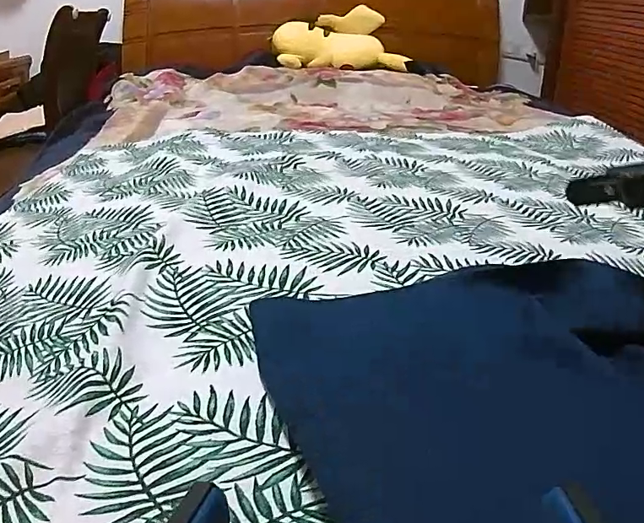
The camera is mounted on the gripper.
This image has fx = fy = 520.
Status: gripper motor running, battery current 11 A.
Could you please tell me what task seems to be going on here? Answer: It looks like a dark blue piece of fabric is being handled or folded on a bed.
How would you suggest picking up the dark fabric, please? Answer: Grip it gently by an edge or corner and lift slowly so that it doesn't bunch up or drag the cover beneath it.
How much more depth does the yellow plush toy located at x=336, y=39 have than the fern-print bedspread located at x=146, y=266? Answer: 1209 mm
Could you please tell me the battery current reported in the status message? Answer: 11 A
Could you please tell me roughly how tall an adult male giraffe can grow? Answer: An adult male giraffe can grow to roughly 5.5 metres tall.
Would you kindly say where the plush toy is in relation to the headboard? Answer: The plush toy is lying on the bed next to the wooden headboard.
